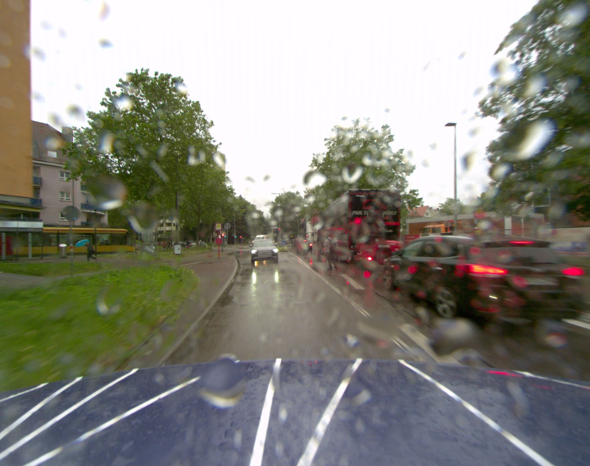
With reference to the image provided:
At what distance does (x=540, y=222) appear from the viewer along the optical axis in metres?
41.6

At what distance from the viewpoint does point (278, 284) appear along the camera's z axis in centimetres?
889

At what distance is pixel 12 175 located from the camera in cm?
779

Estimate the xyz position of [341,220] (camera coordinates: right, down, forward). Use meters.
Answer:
(2.30, -0.65, 12.41)

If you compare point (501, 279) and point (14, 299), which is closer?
point (501, 279)

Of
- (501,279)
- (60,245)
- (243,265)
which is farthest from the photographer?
(60,245)

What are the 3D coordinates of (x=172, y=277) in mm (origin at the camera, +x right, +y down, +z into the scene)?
(-4369, 1577, 8093)

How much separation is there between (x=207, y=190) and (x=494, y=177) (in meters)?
33.4

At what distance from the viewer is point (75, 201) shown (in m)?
31.4

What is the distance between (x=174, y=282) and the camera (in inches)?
308

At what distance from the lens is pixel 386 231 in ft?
38.0

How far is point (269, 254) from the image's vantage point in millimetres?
15367

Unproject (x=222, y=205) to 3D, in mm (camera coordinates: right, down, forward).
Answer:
(-11195, -4186, 35477)

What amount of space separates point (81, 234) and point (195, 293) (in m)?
23.5

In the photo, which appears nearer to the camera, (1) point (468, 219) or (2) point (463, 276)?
(2) point (463, 276)

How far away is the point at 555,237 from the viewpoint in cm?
1050

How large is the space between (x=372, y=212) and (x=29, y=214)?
46.0 ft

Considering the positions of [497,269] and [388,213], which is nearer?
[497,269]

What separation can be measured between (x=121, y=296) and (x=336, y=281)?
701 centimetres

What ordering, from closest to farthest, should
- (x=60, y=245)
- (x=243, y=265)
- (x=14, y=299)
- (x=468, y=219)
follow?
(x=14, y=299) → (x=243, y=265) → (x=60, y=245) → (x=468, y=219)

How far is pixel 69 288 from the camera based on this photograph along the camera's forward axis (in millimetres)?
6352

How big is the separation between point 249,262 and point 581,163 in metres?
16.6

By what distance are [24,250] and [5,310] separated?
68.3 ft
